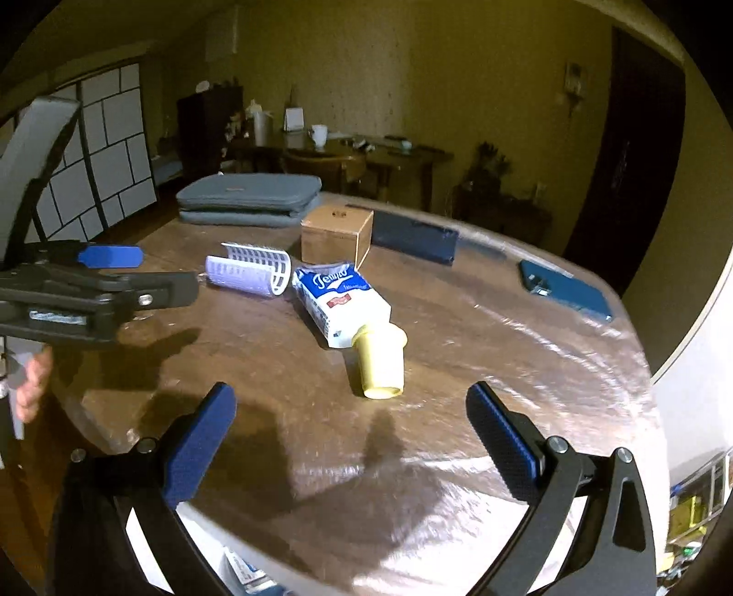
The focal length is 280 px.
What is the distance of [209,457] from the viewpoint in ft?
0.246

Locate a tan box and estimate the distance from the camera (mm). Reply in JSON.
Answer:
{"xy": [337, 234], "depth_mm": 271}

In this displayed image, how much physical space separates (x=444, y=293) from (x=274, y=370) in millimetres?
185

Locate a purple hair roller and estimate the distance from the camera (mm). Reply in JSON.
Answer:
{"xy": [250, 271], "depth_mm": 241}

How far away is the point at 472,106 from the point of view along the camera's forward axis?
4.086 ft

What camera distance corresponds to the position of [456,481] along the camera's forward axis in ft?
0.484

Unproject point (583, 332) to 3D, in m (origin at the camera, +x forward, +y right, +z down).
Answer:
(0.250, 0.269, 0.028)

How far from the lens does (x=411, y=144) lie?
56.50 inches

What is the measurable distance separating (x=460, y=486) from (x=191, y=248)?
1.281ft

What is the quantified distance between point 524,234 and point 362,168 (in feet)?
3.154

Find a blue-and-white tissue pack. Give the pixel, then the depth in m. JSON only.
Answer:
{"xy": [341, 303], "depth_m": 0.223}

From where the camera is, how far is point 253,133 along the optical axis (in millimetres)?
2075

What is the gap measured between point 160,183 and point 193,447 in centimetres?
364.4

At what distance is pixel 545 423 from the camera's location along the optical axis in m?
0.174

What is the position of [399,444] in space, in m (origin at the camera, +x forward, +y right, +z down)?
(0.168, 0.029, 0.089)

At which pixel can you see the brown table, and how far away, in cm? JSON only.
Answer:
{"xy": [458, 367], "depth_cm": 21.6}

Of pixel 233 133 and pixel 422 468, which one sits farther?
pixel 233 133

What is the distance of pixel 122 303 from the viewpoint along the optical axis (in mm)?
94

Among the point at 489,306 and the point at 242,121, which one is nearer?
the point at 489,306

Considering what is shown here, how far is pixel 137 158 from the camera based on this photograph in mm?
1992

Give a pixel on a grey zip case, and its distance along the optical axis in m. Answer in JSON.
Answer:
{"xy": [250, 197], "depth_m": 0.350}

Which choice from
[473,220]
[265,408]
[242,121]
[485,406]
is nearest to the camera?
[485,406]

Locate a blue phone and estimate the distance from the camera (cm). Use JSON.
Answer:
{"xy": [566, 291], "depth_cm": 29.4}
